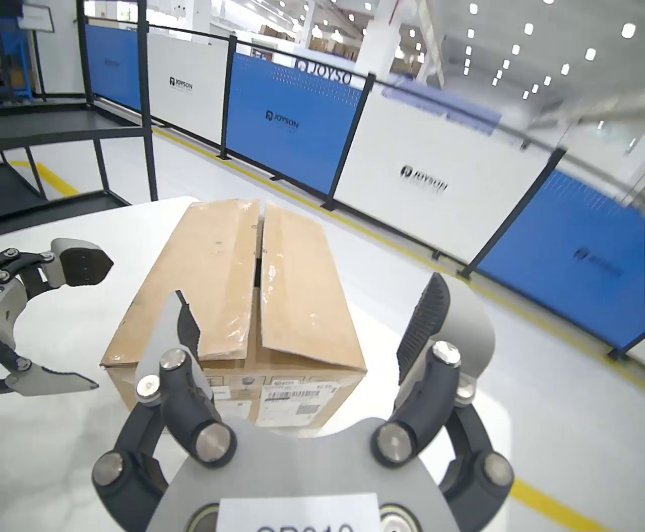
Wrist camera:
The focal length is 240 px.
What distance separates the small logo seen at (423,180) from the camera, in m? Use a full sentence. The range from the camera to the small logo seen at (423,180) is 2.096 meters.
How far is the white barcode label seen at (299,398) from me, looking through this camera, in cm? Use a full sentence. From the viewpoint of this photo, the white barcode label seen at (299,398) is 27.0 centimeters away.
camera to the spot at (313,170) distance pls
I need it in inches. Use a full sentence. Measured from the camera, the spot at (313,170) is 99.5 inches away.
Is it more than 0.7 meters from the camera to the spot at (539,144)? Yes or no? yes
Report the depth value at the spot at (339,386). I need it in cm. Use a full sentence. The camera sees the spot at (339,386) at a depth of 26.1 centimeters.
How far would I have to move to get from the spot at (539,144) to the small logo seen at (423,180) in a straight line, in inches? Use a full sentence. A string stretched from the spot at (539,144) to the small logo seen at (423,180) would measure 33.5 inches.
